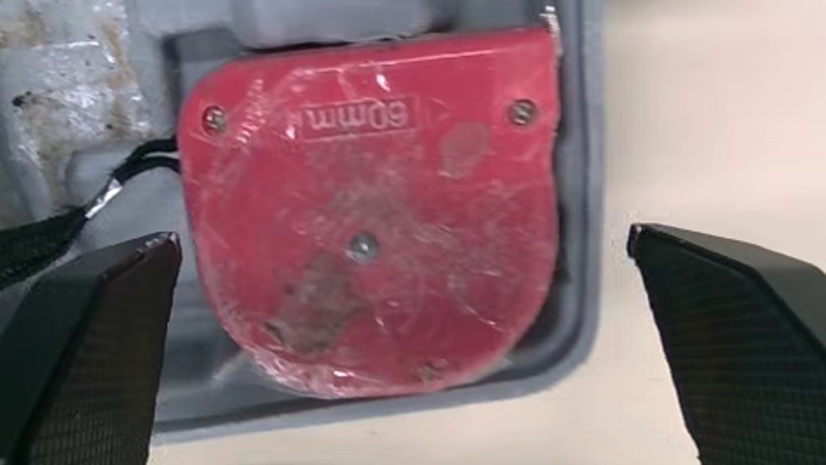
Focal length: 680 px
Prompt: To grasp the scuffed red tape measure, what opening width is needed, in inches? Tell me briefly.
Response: Looks like 2.2 inches.

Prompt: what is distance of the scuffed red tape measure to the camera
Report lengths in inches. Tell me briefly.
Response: Its depth is about 4.2 inches.

